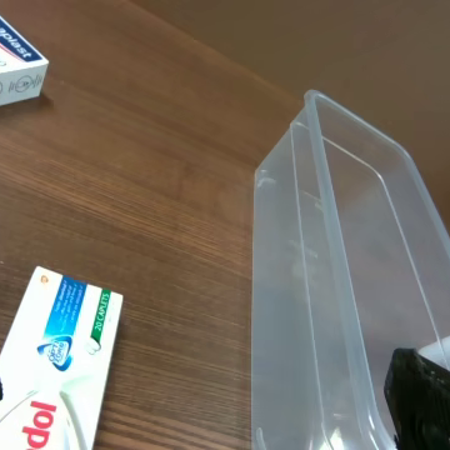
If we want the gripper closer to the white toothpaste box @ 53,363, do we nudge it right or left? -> left
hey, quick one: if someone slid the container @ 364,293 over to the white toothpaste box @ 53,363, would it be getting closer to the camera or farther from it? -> closer
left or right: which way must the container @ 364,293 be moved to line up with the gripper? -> left
